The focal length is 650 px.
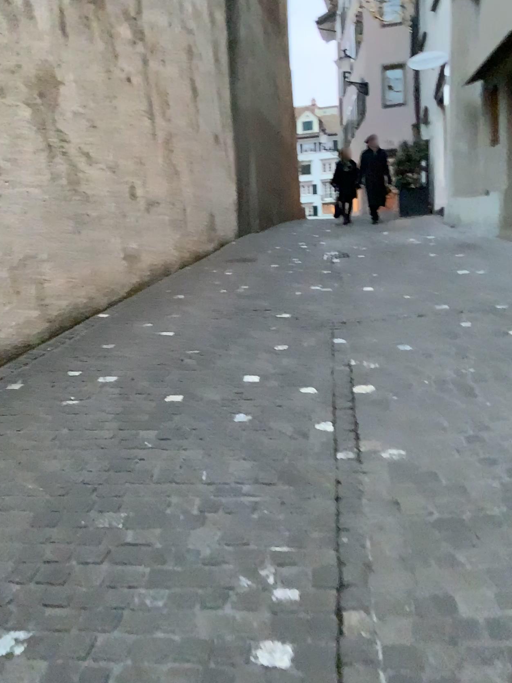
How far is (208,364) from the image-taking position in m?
4.08

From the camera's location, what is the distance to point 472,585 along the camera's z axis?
185 cm

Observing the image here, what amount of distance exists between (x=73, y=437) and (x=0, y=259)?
1.78m

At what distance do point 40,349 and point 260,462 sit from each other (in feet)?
8.30

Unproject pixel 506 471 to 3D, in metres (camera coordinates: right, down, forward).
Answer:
(0.96, 0.50, 2.49)

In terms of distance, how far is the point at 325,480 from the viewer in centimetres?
255

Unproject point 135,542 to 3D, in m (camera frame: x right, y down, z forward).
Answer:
(-0.41, 0.67, 2.16)

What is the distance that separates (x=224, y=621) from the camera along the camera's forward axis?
1754 millimetres

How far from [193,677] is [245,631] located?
203 millimetres

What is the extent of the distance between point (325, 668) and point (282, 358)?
2.64 m

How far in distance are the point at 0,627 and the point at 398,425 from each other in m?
1.89

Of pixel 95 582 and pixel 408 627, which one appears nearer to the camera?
pixel 408 627

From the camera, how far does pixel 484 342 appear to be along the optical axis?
4.12 m

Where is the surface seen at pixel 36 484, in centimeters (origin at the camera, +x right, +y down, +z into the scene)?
(-89, 58, 260)

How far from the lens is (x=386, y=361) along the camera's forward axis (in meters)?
3.95

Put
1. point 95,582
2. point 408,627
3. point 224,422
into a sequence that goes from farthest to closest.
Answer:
1. point 224,422
2. point 95,582
3. point 408,627

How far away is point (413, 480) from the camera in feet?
8.15

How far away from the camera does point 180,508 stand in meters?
2.37

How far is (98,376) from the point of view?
3.94 m

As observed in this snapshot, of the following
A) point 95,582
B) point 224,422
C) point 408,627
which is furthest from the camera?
point 224,422

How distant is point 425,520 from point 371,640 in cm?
62
